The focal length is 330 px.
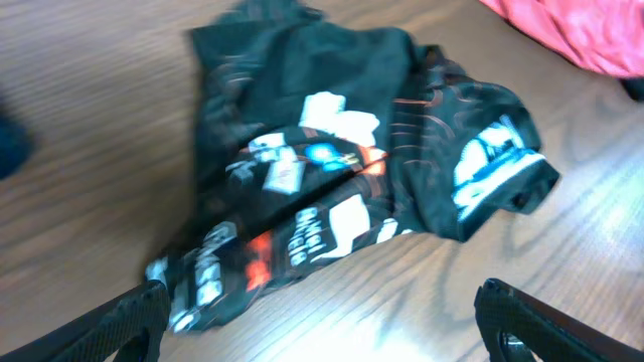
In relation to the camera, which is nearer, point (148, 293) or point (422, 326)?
point (148, 293)

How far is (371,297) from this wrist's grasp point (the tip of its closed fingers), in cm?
18.7

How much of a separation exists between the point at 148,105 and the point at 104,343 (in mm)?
246

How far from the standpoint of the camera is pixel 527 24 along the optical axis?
1.283ft

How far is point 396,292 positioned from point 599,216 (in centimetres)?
25.0

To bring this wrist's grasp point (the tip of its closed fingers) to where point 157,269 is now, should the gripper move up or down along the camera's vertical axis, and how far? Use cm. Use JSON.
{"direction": "down", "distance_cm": 2.5}

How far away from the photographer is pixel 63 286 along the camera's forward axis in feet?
0.73

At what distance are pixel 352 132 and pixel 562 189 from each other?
257 mm

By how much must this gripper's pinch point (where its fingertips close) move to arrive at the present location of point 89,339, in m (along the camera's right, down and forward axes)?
(-0.046, -0.003, -0.031)

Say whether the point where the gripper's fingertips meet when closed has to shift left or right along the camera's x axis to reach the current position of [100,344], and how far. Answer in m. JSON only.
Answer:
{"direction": "left", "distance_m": 0.046}

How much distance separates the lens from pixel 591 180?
357 mm

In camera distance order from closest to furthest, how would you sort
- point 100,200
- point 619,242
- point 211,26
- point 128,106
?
point 100,200
point 128,106
point 211,26
point 619,242

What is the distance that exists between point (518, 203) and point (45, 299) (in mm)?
376

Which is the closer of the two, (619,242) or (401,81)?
(401,81)

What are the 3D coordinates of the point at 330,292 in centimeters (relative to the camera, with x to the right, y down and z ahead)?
(0.4, 8.8, 26.1)

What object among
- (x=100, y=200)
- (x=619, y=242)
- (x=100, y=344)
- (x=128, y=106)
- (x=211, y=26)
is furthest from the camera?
(x=619, y=242)

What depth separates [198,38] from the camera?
0.940 ft

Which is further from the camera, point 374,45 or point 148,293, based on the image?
point 374,45

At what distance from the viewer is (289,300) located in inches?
9.93

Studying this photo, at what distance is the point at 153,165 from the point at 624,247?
46.6 cm

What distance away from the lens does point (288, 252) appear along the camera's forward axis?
21.5 centimetres

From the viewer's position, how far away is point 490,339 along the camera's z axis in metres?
0.09

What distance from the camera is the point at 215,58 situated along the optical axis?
27.6 cm

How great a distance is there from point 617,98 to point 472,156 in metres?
0.29

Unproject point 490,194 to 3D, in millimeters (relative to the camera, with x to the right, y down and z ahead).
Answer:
(138, 11, 272)

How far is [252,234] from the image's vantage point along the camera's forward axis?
0.21 meters

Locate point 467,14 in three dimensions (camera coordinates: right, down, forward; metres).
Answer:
(0.171, -0.201, 0.389)
